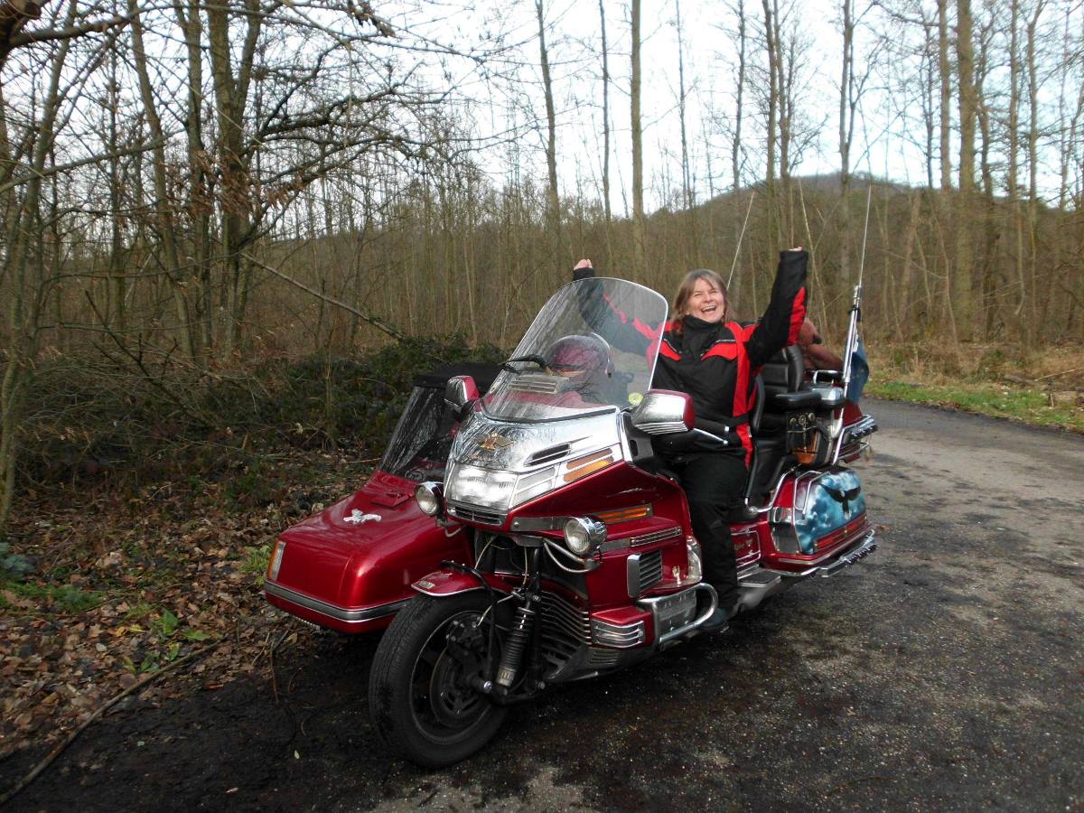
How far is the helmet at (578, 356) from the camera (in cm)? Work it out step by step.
Opposite edges: (543, 357), (610, 355)
True size ≈ 32.0 cm
Size in the image = √((610 − 543)² + (357 − 355)²) = 67 px
Focal length ≈ 770 px
Depth = focal length × true size ÷ size in the image = 770 × 32.0 ÷ 67 = 367.8 cm
